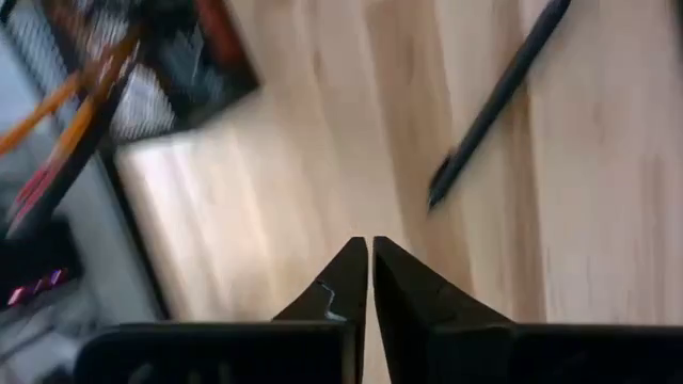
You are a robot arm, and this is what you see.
Estimate how far the spot at 553,57 lies from the spot at 555,127 in the physical scene.
A: 0.112 metres B: 0.038 metres C: 0.022 metres D: 0.065 metres
Answer: B
what depth is the spot at 531,264 at
A: 0.221 metres B: 0.326 metres
Answer: A
Find the depth of the spot at 544,98.
A: 0.095 metres B: 0.378 metres C: 0.190 metres D: 0.048 metres
Answer: C
What's the depth of the spot at 545,234 in this frame?
A: 0.211 metres B: 0.339 metres C: 0.543 metres
Answer: A
I need the actual distance from the spot at 544,98 to the spot at 545,234, not the on-screen one.
A: 0.134 metres B: 0.049 metres C: 0.081 metres D: 0.030 metres
Answer: C
